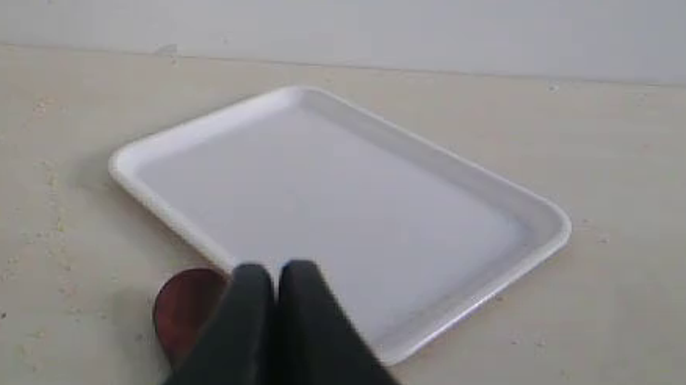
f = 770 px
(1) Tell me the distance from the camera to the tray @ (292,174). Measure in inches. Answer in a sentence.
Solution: Along the camera's viewing axis, the tray @ (292,174) is 20.9 inches out.
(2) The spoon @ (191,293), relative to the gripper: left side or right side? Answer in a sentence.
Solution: The spoon @ (191,293) is positioned to the gripper's left.
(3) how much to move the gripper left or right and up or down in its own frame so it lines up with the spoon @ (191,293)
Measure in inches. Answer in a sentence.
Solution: To center the spoon @ (191,293) on the tool axis, the gripper moves 1.7 inches to the left and 6.0 inches down.
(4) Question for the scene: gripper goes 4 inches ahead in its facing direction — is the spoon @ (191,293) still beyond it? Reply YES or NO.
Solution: YES
